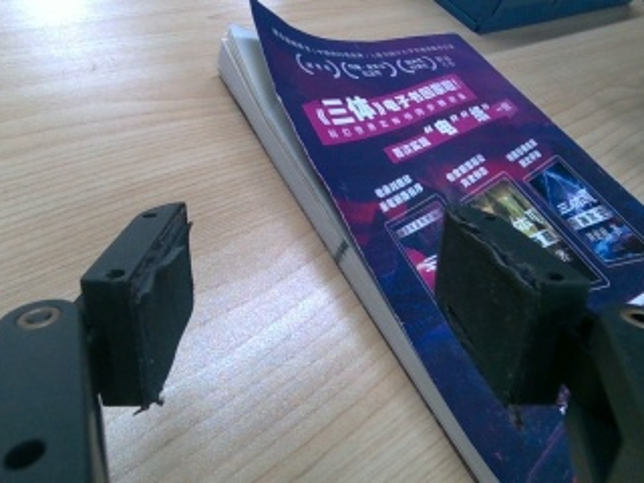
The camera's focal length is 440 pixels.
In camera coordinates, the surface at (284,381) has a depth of 14.7cm.
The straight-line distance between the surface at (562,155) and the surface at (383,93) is 10.8cm.
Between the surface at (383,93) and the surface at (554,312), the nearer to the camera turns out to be the surface at (554,312).
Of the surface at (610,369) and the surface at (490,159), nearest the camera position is the surface at (610,369).
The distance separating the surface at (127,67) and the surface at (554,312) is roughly 22.0cm.
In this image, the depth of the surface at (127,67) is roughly 21.4cm.
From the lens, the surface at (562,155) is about 25.6cm away.
